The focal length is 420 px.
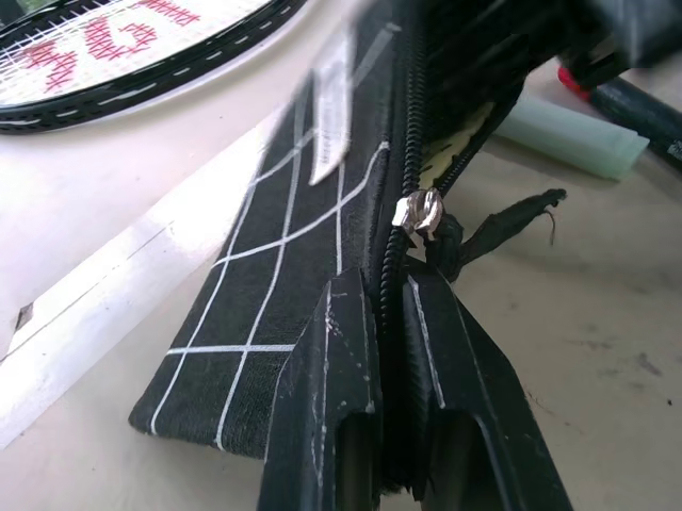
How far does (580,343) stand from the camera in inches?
5.73

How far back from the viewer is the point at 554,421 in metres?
0.13

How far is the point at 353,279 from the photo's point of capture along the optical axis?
0.259 ft

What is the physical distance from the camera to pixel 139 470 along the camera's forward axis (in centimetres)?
14.3

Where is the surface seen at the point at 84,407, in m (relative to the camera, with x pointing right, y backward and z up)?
(-0.102, -0.164, -0.060)

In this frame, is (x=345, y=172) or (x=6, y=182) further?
(x=6, y=182)

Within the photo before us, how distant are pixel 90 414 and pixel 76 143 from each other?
22.0cm

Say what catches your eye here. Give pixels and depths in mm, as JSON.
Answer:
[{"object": "slider", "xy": [419, 214], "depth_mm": 84}]

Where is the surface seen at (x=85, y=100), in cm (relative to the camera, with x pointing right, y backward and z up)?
(-18.5, -30.0, 11.4)

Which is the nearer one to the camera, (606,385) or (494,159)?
(606,385)

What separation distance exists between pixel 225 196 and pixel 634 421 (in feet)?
0.68

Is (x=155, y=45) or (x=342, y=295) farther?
(x=155, y=45)

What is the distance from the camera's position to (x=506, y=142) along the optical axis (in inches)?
8.59

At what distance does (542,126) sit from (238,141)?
0.581 ft

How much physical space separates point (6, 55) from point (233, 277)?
1.302 feet

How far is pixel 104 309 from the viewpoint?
0.642 feet

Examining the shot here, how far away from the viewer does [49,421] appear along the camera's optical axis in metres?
0.16

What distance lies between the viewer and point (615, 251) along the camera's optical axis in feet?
0.54
